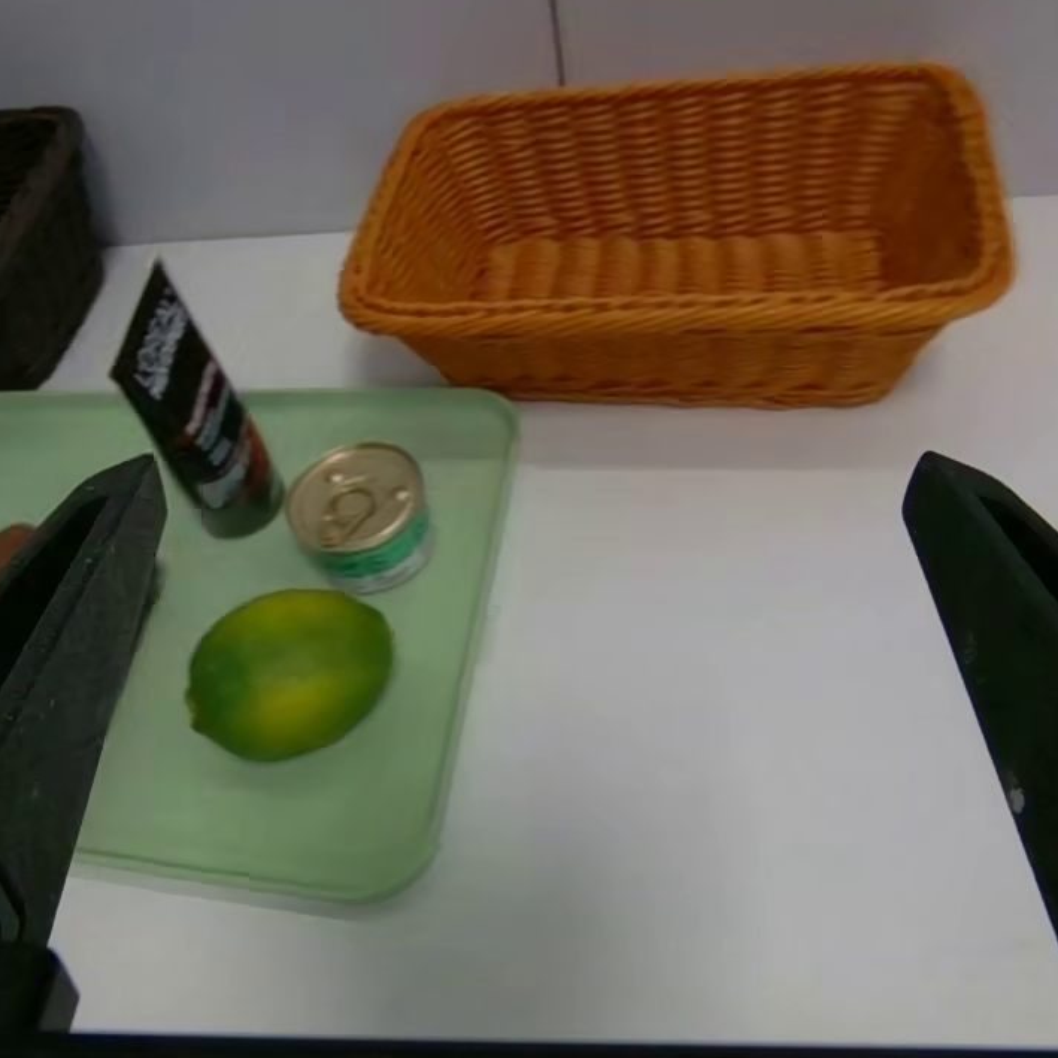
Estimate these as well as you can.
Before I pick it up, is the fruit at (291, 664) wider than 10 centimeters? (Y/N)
N

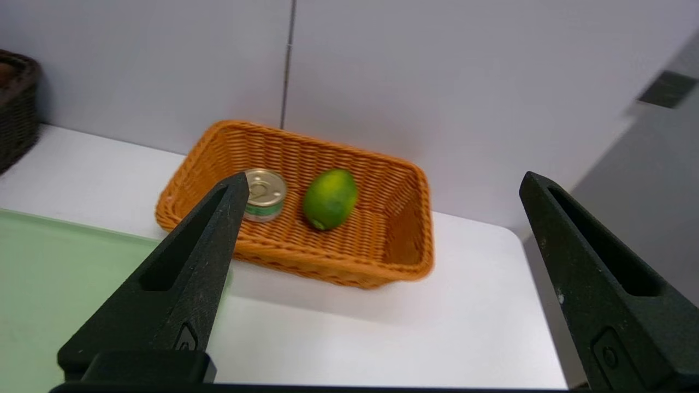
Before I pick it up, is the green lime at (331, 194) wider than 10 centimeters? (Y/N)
N

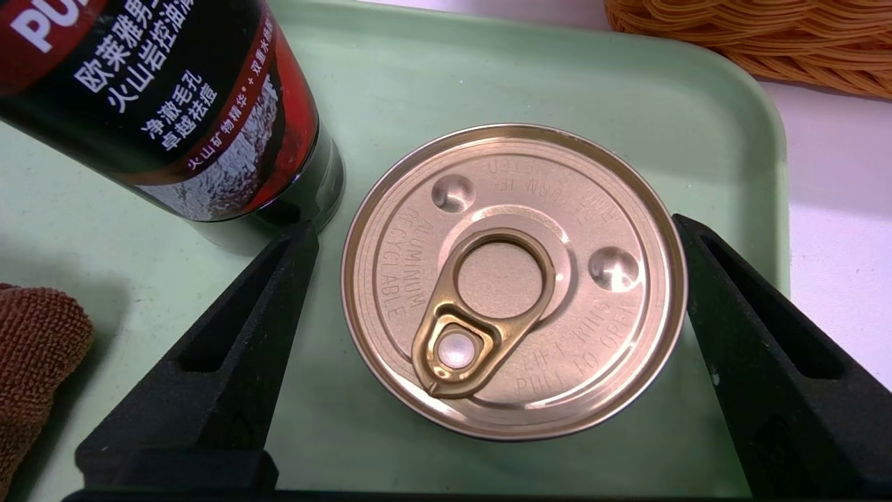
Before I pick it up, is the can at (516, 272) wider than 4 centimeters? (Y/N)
Y

